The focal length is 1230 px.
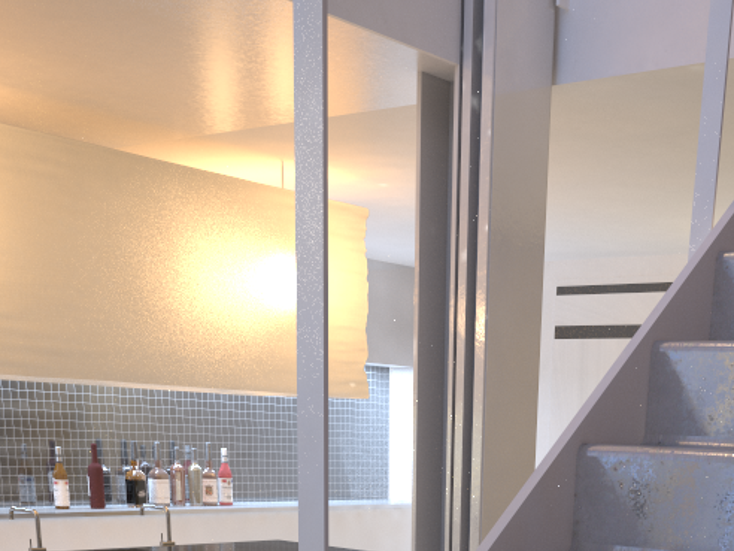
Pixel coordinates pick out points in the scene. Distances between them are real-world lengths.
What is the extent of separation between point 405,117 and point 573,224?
1.20 metres

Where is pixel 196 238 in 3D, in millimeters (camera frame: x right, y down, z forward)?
(-347, -59, 2887)

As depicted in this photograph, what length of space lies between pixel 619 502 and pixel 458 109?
1.32 metres

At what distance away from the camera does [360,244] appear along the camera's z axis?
10.6ft

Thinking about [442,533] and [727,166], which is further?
[727,166]

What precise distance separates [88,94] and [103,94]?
28 mm

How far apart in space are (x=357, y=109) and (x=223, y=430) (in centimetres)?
196

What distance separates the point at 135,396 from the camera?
162 inches

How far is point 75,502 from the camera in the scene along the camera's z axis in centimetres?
393

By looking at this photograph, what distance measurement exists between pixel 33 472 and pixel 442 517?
6.26 feet

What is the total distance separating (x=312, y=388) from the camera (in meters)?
0.82

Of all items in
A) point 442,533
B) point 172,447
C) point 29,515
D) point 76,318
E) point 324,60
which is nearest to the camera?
point 324,60

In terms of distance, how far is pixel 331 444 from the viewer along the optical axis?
185 inches

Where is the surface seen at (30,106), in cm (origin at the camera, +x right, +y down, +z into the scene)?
(-62, -27, 278)

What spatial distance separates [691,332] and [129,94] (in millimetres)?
1624

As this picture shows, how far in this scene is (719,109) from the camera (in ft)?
4.26

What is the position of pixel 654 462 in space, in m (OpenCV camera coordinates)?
(0.22, 0.13, 0.98)

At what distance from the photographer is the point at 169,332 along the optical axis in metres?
2.81

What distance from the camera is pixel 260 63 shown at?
92.5 inches

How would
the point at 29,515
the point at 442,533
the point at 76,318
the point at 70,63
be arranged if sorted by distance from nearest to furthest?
the point at 442,533, the point at 70,63, the point at 76,318, the point at 29,515

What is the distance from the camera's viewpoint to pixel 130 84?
8.36 ft

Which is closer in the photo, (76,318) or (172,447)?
(76,318)

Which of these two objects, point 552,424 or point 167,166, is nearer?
point 167,166
